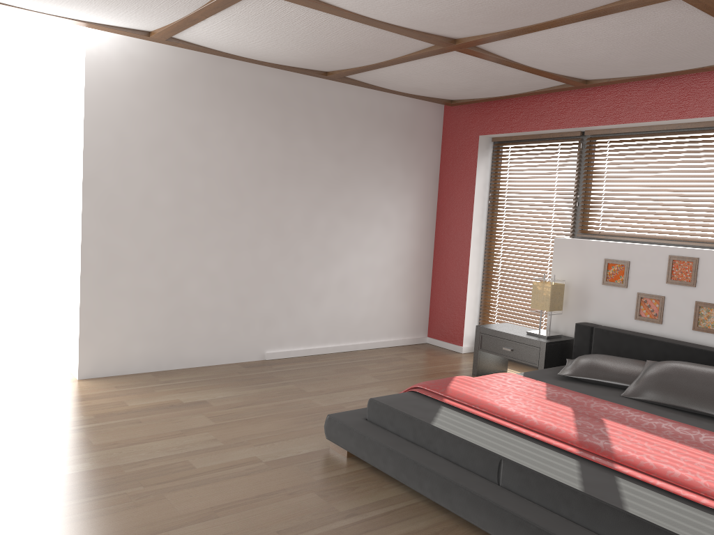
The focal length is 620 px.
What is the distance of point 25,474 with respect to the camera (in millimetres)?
2871

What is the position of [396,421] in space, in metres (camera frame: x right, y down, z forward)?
(0.20, 0.79, 3.16)

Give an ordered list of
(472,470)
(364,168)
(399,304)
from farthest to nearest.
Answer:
1. (399,304)
2. (364,168)
3. (472,470)

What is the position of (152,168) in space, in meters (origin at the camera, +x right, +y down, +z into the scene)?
(-1.50, -0.73, 4.54)

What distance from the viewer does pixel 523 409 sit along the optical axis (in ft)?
10.3

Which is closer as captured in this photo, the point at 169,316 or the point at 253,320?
the point at 169,316

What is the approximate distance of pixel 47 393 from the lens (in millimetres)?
4052

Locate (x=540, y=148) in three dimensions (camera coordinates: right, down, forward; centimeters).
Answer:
(165, -106, 554)

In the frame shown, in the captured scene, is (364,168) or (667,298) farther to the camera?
(364,168)

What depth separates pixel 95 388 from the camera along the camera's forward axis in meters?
4.22

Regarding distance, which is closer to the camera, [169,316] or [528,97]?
[169,316]

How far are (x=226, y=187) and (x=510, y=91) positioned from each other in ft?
7.89

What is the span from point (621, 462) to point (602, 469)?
9cm

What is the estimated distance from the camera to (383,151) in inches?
229

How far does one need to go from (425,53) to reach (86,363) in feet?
10.4

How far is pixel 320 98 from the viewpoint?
534 centimetres

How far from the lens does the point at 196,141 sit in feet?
15.5

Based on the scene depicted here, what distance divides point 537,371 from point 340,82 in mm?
2991

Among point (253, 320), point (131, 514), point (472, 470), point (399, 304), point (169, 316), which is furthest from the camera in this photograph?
point (399, 304)

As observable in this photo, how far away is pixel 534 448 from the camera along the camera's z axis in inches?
108

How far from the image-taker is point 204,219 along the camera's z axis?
483 cm

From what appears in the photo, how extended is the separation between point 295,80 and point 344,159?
0.82 meters

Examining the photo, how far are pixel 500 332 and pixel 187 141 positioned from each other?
2.86 meters
